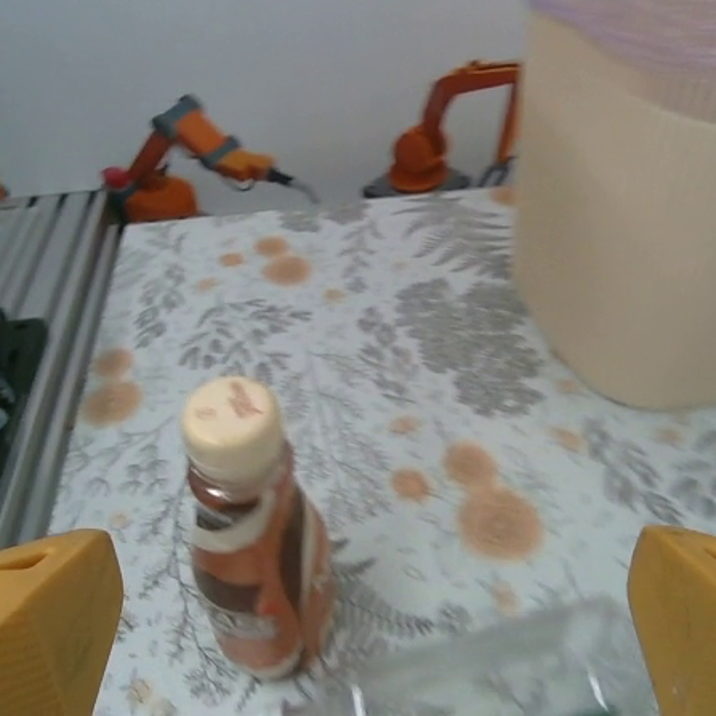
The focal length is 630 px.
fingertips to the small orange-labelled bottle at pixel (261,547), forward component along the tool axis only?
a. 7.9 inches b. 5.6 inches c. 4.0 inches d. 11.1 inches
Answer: c.
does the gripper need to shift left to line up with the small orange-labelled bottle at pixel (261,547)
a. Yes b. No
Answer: a.
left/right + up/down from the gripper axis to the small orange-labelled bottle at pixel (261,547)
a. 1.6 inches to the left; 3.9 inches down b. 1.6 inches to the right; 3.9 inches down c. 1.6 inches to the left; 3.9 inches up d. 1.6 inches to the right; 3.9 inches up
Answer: a.
